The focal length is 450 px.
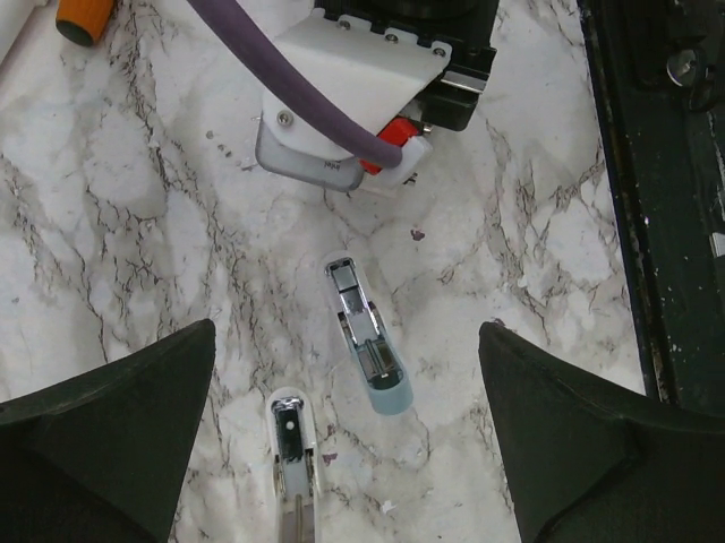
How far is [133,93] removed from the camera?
0.987 ft

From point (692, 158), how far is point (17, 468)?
0.396 m

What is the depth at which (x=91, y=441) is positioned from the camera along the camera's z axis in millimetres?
82

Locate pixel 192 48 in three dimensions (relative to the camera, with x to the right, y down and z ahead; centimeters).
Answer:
(-12.2, -16.1, 30.8)

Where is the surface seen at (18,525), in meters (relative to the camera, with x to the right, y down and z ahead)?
(-0.053, 0.038, 0.067)

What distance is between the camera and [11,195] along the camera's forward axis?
286 mm

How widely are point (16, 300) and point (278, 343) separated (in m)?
0.167

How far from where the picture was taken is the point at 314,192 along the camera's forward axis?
29.7 cm

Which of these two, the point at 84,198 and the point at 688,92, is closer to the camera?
the point at 84,198

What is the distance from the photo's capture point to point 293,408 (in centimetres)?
26.7

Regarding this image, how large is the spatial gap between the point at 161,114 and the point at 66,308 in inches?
5.57

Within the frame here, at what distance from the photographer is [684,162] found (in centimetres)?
31.5

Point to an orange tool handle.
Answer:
(85, 14)

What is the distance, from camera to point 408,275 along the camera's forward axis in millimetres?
293

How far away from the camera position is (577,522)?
8.2 centimetres

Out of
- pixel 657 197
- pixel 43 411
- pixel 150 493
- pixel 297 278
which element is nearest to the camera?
pixel 43 411

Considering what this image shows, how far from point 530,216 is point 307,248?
6.03 inches

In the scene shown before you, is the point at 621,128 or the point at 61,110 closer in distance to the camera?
the point at 61,110
